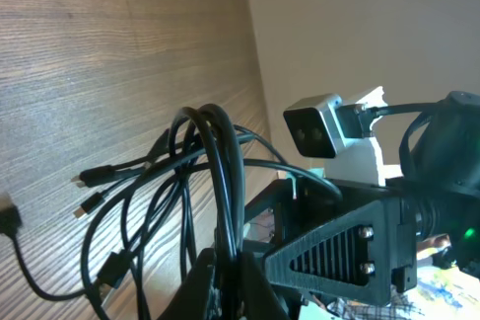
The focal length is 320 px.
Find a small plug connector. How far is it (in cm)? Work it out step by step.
Position in the image: (6, 214)
Edge pixels: (0, 195), (12, 236)
Size in the image = √((12 − 0)² + (236 − 195)²) = 43 px
True size ≈ 3.5 cm
Depth = focal length × true size / size in the image = 320 × 3.5 / 43 = 26.0 cm
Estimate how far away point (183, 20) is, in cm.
51.2
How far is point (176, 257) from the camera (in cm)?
46.8
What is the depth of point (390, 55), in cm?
72.7
